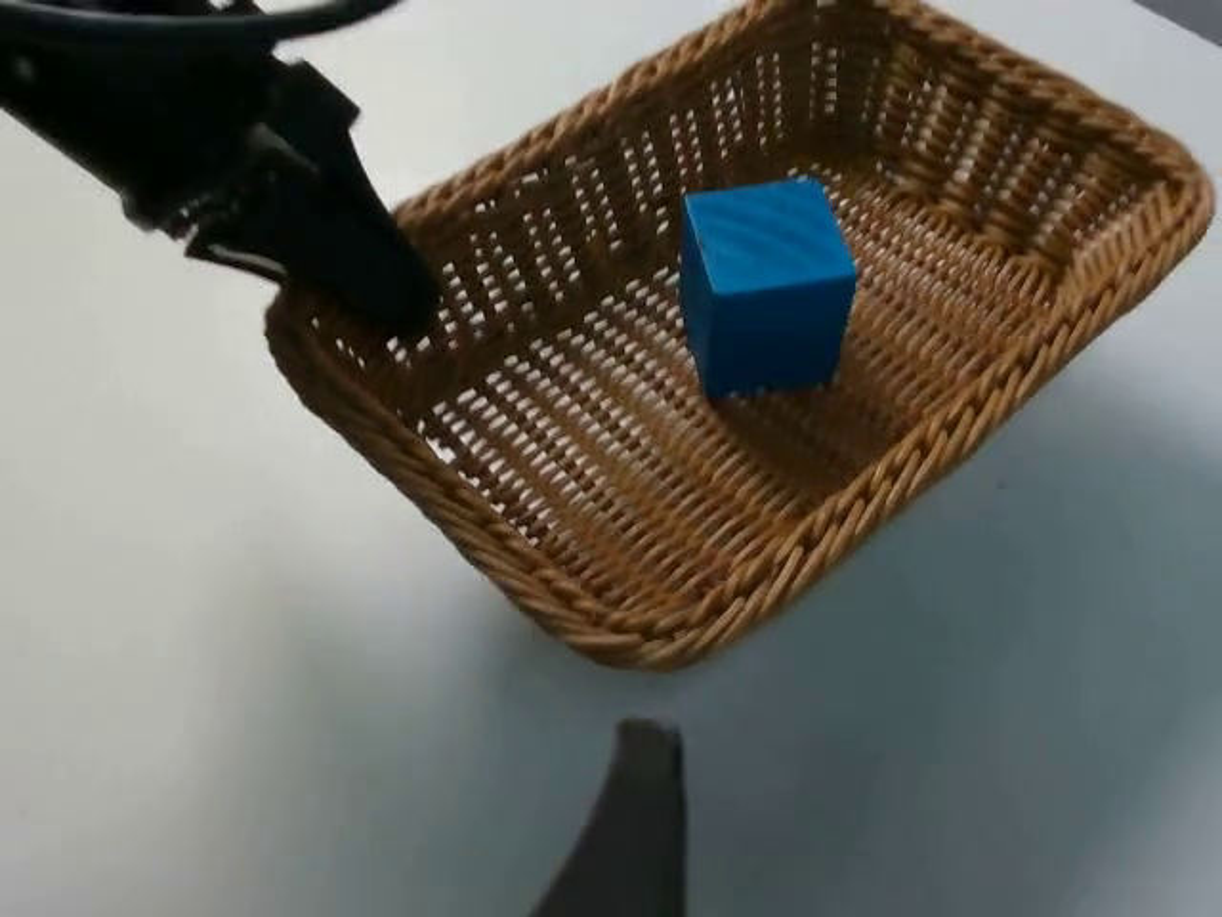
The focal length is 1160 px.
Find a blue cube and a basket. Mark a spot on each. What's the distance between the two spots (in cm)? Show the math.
Blue cube: pixel (766, 272), depth ≈ 42.6 cm
Basket: pixel (652, 520), depth ≈ 42.9 cm
Offset across the image ≈ 10.0 cm
Depth offset = 42.9 - 42.6 = 0.3 cm
Straight-line distance = √(offset across the image² + depth offset²) = √(10.0² + 0.3²) = 10.0 cm
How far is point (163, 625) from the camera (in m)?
0.43
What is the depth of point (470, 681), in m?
0.41
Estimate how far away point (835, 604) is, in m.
0.42
